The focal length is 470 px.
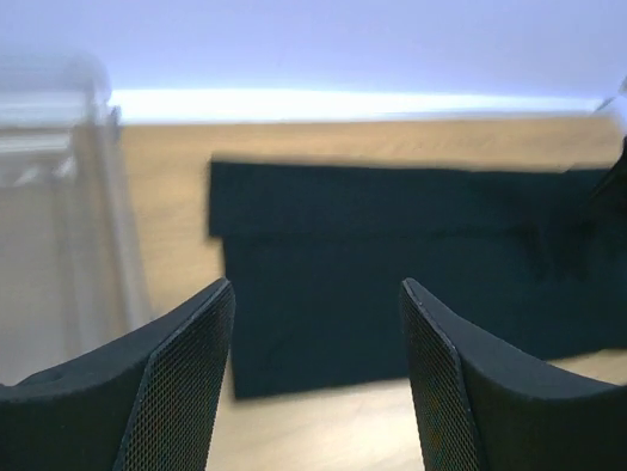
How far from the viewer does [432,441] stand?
0.327ft

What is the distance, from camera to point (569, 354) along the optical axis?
508mm

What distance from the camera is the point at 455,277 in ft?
1.74

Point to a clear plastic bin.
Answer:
[32,249]

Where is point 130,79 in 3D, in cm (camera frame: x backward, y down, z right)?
(-53.8, -17.8, -20.8)

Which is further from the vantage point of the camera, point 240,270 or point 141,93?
point 141,93

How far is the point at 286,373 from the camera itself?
0.42m

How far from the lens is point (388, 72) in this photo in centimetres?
64.2

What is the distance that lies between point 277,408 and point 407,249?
231 millimetres

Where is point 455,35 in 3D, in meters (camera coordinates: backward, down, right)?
(-0.620, -0.271, 0.193)

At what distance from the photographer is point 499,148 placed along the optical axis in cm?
67.4

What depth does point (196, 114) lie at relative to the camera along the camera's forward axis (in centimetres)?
56.5

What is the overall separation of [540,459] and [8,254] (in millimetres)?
479

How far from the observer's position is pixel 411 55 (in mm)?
628

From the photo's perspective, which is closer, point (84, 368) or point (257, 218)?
point (84, 368)

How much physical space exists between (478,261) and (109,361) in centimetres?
52.0

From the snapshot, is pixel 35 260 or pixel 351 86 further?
pixel 351 86

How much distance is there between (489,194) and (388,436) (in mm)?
347
